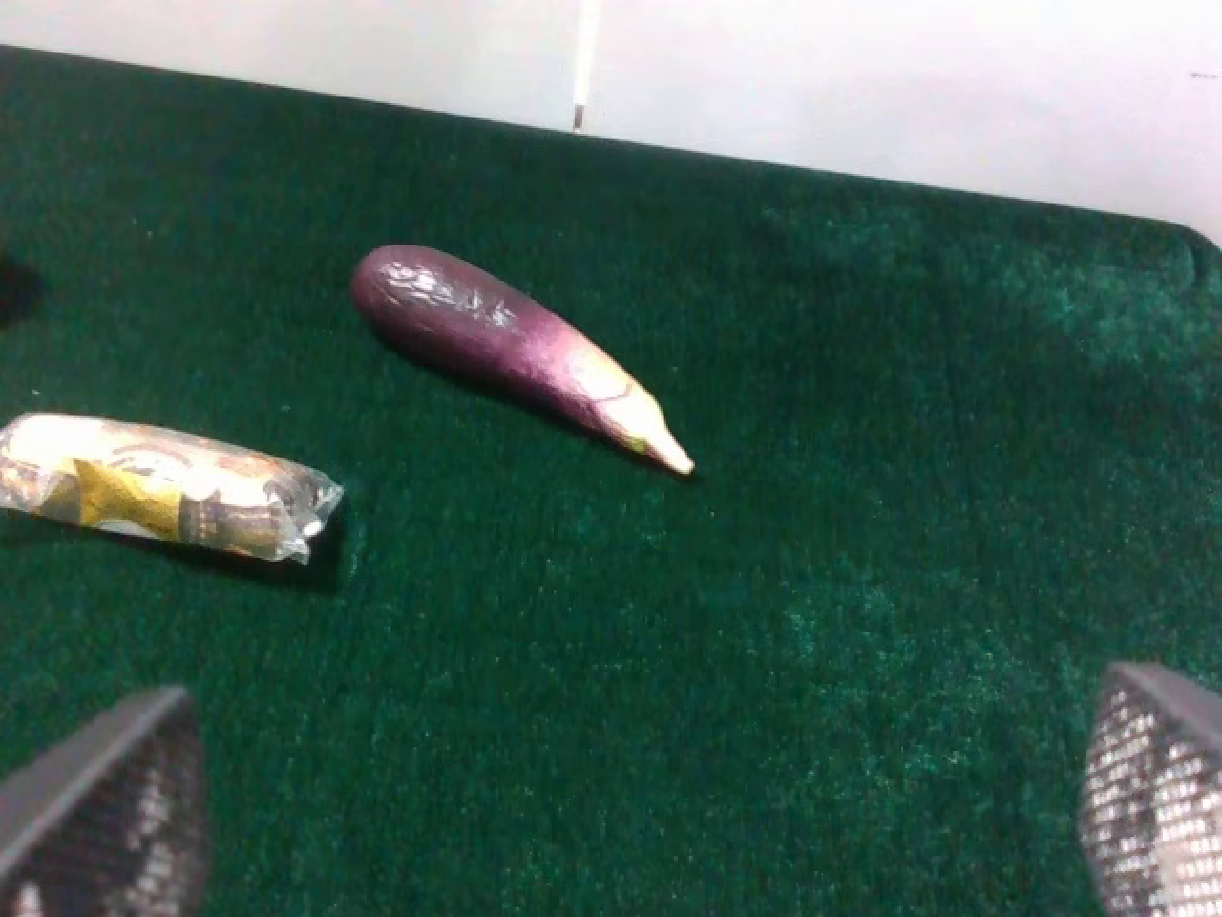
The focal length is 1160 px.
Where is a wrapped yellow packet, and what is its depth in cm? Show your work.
Location: (163, 488)
Endpoints: (157, 539), (177, 430)
Apparent size = sqrt((177 - 157)**2 + (539 - 430)**2) = 111 px
Real size ~ 4.3 cm
Depth = focal length * real size / apparent size = 1160 * 4.3 / 111 = 44.9 cm
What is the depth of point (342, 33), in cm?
65.1
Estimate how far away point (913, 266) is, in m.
0.62
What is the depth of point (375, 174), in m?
0.62
